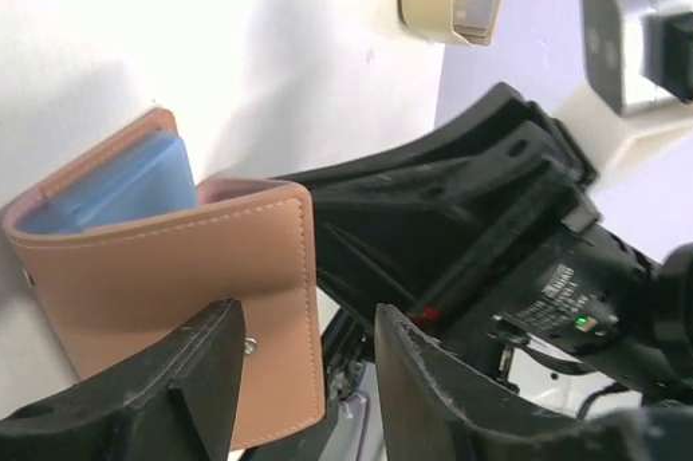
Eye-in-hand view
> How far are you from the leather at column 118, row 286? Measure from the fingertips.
5.1 centimeters.
